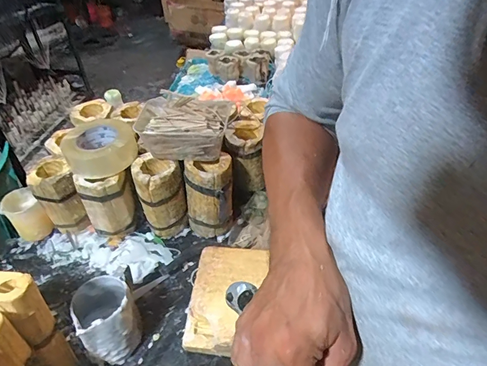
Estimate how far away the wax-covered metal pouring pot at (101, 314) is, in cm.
57.4
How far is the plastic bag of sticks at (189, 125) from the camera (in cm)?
70.8
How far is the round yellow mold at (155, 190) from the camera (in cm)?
74.2
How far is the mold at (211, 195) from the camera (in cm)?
73.1
